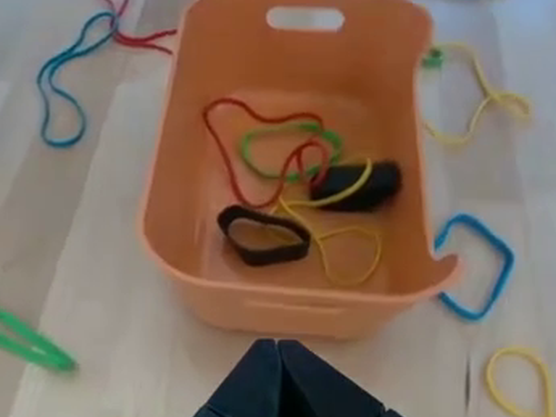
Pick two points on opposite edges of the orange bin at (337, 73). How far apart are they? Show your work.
Physical size: about 14.4 cm
Edge pixels: (156, 156), (423, 165)
Size in pixels = sqrt((423 - 156)^2 + (165 - 156)^2) = 267 px
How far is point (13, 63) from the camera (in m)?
0.400
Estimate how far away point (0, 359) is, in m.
0.289
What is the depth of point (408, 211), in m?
0.287
